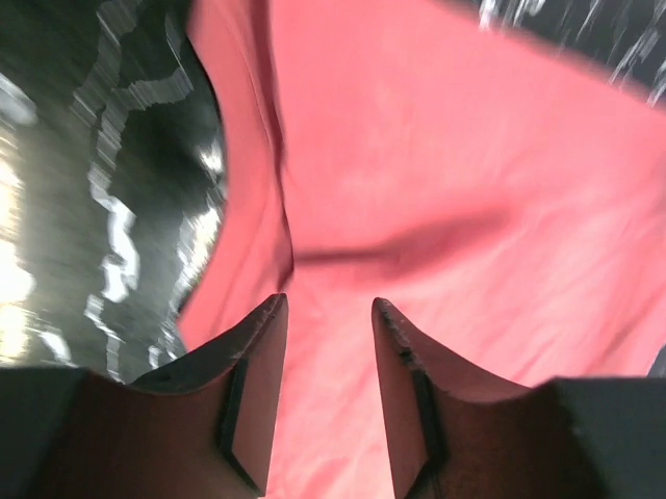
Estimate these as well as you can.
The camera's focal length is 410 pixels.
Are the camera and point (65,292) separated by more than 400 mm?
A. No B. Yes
A. No
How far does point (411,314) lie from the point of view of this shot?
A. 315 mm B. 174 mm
A. 315 mm
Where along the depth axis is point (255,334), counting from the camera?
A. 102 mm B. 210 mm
A. 102 mm
